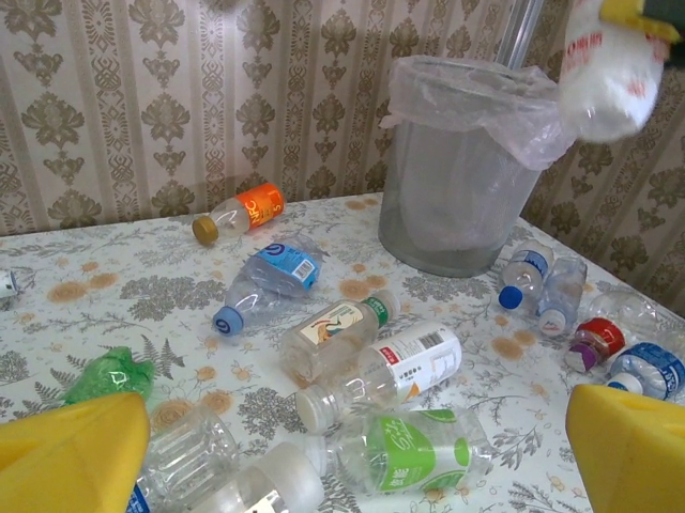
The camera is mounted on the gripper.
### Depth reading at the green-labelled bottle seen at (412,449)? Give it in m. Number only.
0.343

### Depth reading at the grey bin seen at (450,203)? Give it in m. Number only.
0.590

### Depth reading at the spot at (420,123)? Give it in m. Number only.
0.543

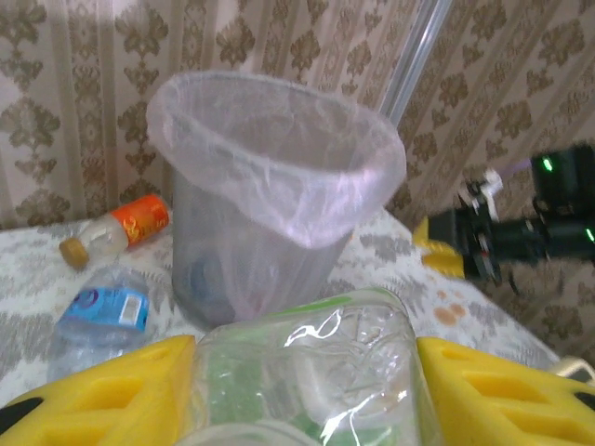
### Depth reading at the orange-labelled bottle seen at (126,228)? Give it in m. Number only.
0.523

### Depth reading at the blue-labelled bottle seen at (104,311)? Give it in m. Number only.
0.409

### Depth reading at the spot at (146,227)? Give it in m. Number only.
0.550

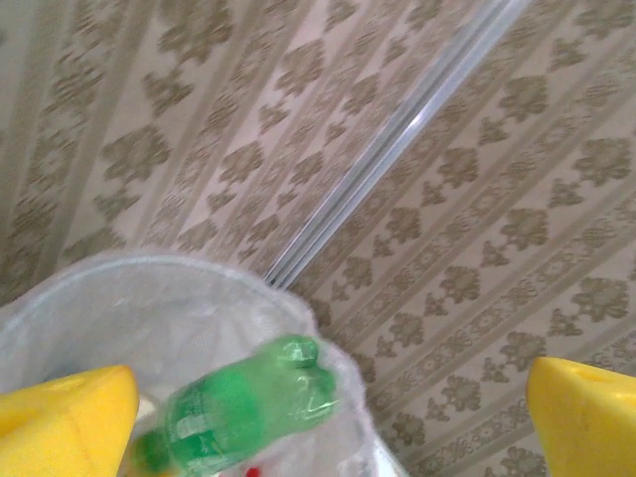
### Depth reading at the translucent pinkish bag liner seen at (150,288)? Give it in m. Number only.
0.315

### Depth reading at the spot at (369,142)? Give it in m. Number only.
0.666

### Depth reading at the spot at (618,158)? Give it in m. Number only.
0.519

